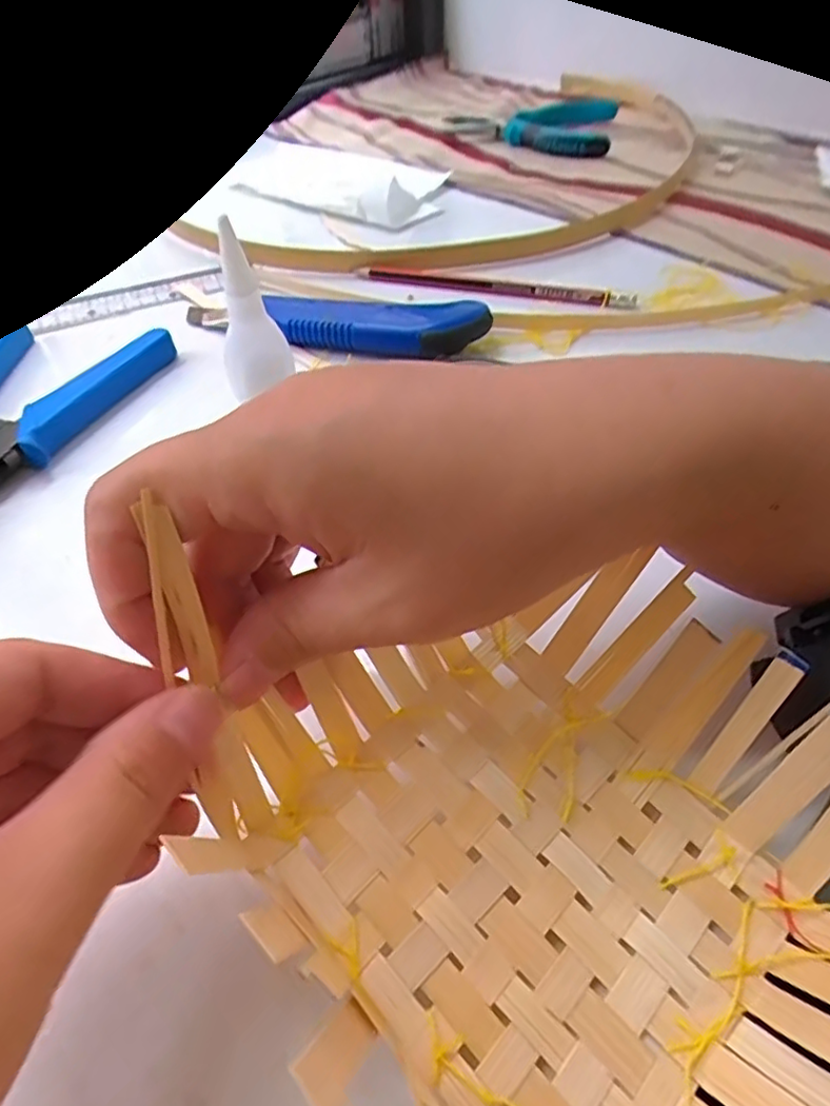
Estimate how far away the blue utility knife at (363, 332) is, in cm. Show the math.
Edges: (270, 317), (492, 321)
Real span across the line of sight ≈ 11.6 cm
Apparent span = √((492 − 270)² + (321 − 317)²) = 222 px
Focal length ≈ 650 px
Depth = focal length × real span / apparent span = 650 × 11.6 / 222 = 34.0 cm
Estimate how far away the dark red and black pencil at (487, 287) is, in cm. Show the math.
Edges: (368, 272), (637, 304)
Real span across the line of sight ≈ 15.9 cm
Apparent span = √((637 − 368)² + (304 − 272)²) = 271 px
Depth = focal length × real span / apparent span = 650 × 15.9 / 271 = 38.1 cm
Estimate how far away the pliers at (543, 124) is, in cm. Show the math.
Edges: (445, 121), (612, 121)
Real span across the line of sight ≈ 14.1 cm
Apparent span = 612 − 445 = 167 px
Depth = focal length × real span / apparent span = 650 × 14.1 / 167 = 54.9 cm
